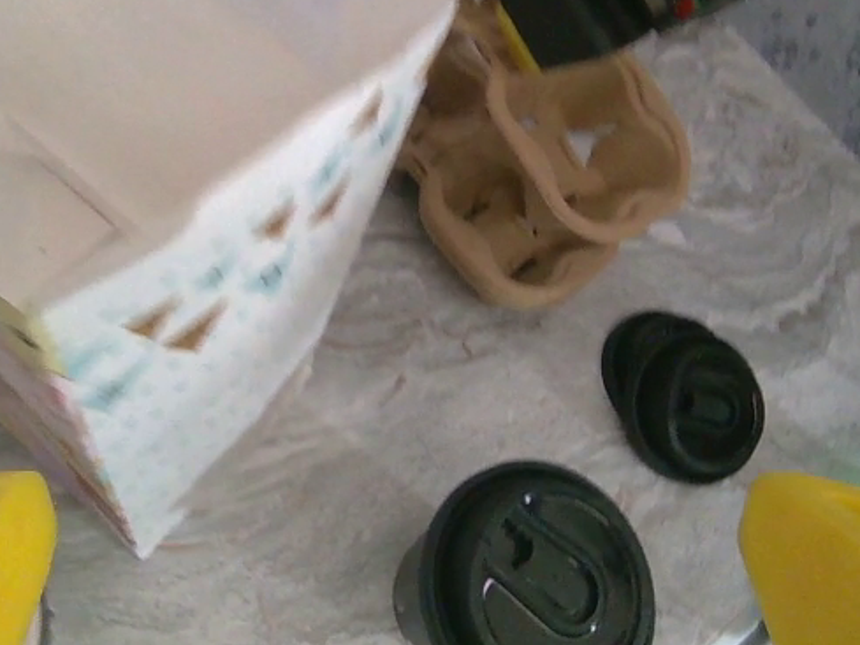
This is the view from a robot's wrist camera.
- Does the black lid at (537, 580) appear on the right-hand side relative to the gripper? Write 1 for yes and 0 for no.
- 1
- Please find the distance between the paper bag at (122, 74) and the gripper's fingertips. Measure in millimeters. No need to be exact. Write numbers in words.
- two hundred thirty millimetres
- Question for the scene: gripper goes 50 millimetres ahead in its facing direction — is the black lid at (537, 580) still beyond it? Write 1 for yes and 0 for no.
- 1
